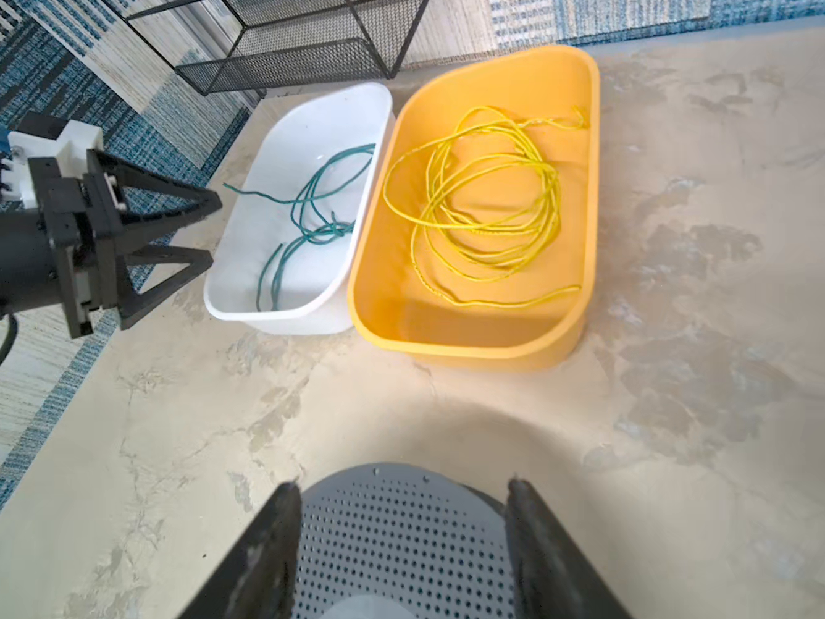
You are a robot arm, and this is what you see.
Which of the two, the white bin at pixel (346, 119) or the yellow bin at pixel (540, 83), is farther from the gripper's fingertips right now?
The white bin

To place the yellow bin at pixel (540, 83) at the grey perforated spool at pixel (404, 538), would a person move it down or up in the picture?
Down

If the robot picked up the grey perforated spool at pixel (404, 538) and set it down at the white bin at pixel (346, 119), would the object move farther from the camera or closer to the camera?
Farther

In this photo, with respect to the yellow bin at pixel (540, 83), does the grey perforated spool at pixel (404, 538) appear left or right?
Left

